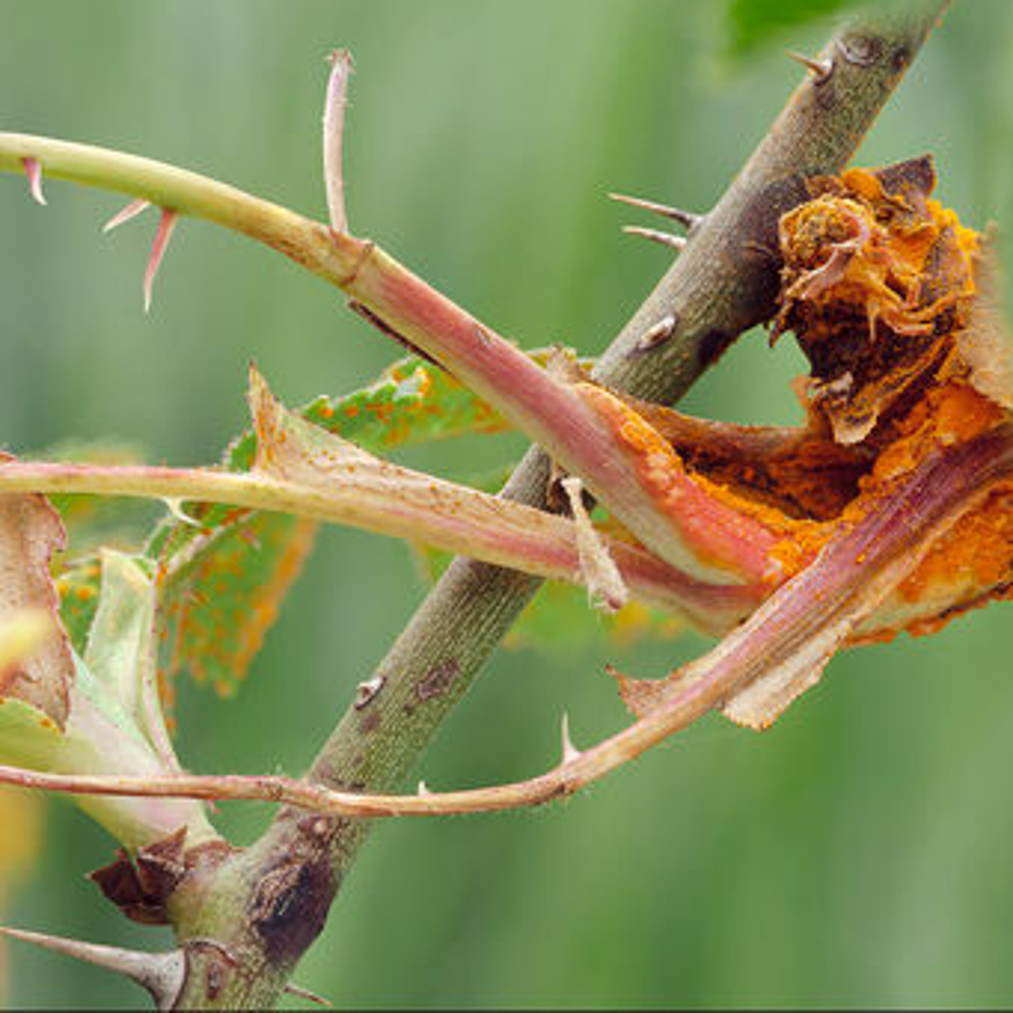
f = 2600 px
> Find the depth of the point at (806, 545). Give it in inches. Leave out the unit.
5.0
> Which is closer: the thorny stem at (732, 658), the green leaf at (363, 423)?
thorny stem
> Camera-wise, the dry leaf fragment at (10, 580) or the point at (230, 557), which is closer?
dry leaf fragment at (10, 580)
